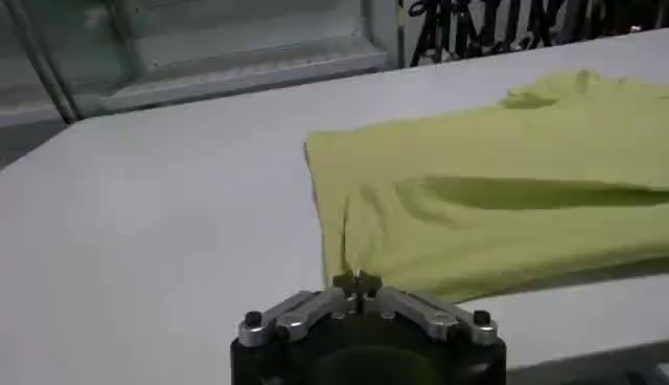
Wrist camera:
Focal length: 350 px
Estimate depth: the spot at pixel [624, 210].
Roughly 25.8 cm
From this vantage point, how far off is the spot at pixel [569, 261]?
Roughly 22.3 cm
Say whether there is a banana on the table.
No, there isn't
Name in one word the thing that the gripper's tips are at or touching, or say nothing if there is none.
Shirt
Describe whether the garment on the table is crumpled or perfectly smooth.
Somewhat crumpled
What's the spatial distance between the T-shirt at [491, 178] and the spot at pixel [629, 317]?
Roughly 13.5 cm
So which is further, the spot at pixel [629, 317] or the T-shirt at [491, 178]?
The T-shirt at [491, 178]
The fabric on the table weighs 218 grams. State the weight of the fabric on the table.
218 grams
